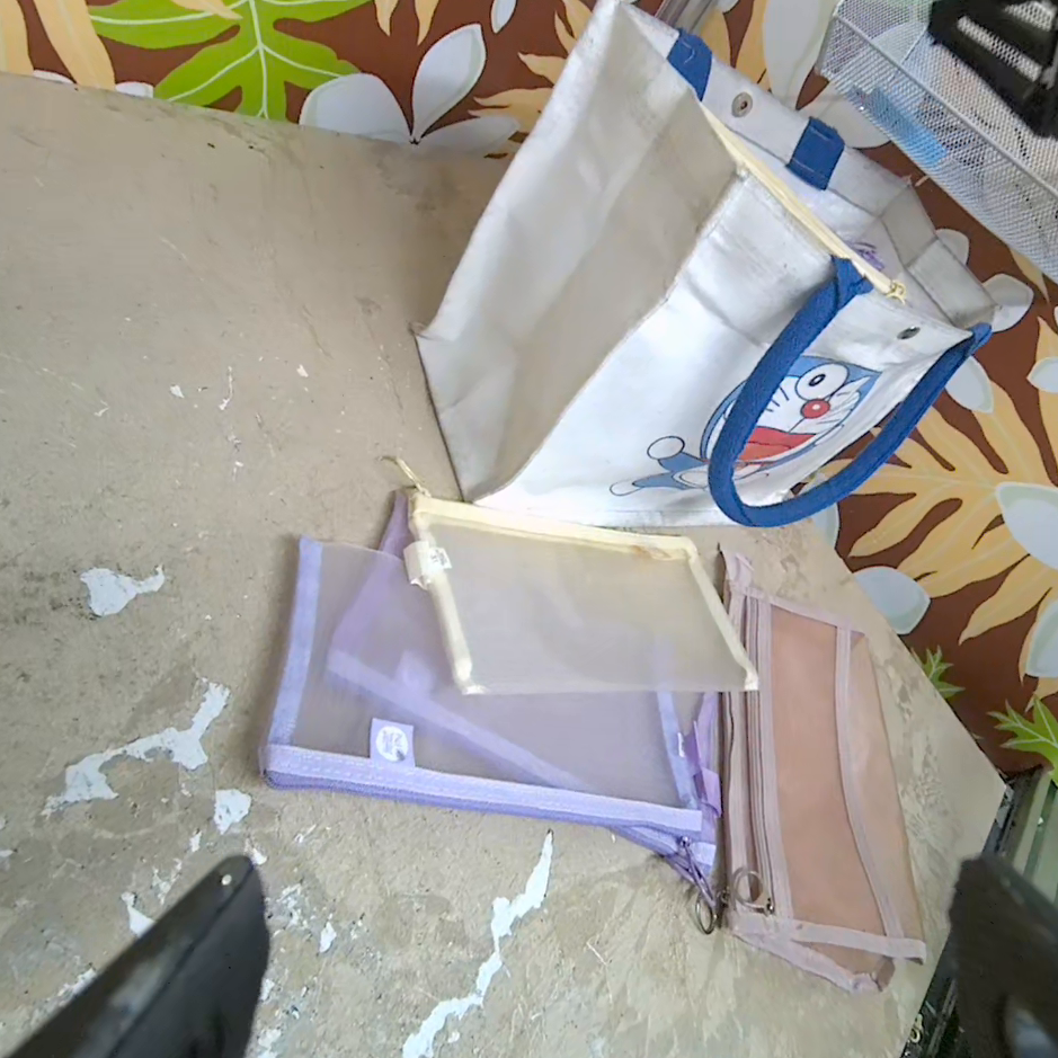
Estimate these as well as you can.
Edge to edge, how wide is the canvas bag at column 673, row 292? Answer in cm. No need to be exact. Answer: about 30 cm
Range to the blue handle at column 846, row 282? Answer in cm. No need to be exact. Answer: about 36 cm
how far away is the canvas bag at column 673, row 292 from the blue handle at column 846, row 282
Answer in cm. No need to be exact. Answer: about 8 cm
